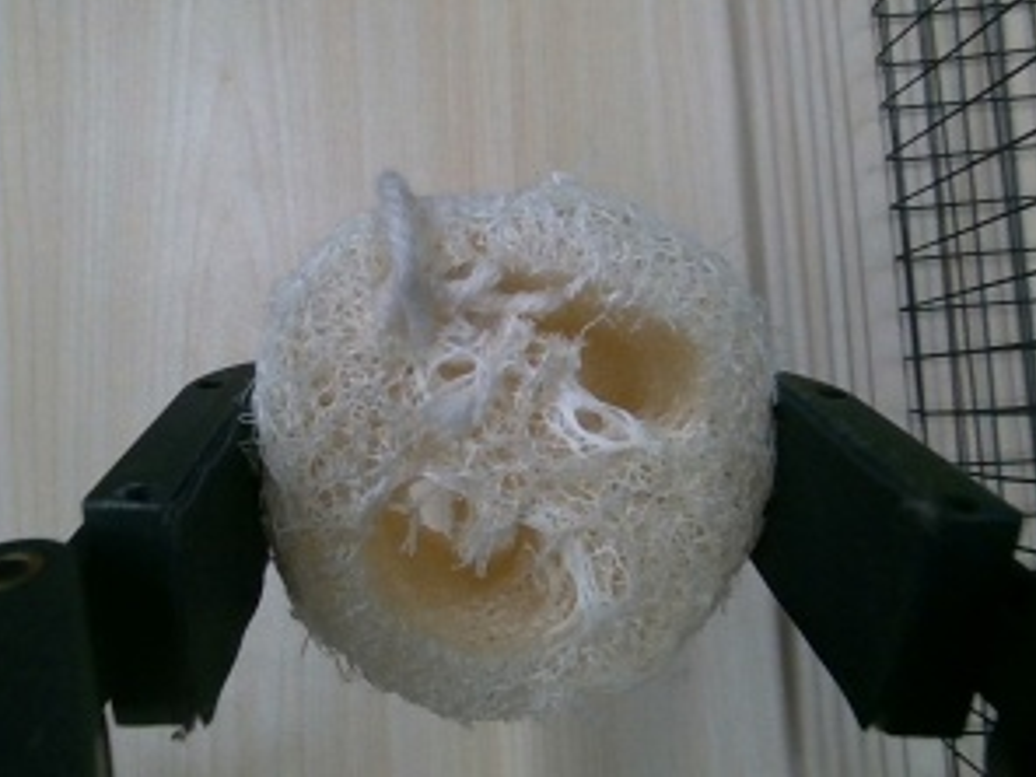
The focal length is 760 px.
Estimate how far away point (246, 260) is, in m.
0.208
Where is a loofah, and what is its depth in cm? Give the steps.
Position in the image: (512, 393)
Endpoints: (506, 716), (517, 195)
Size in the image = sqrt((517 - 506)**2 + (716 - 195)**2) = 521 px
Real size ~ 5.0 cm
Distance = focal length * real size / size in the image = 760 * 5.0 / 521 = 7.3 cm
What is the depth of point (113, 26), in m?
0.217
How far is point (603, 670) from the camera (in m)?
0.073
